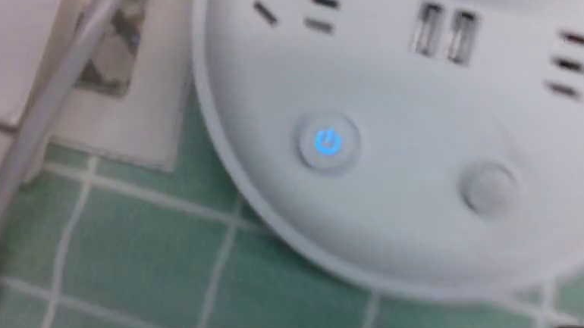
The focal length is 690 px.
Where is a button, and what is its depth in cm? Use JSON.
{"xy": [329, 141], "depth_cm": 17.5}
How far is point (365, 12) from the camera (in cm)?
17.5
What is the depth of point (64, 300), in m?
0.211
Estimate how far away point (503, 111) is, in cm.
17.2
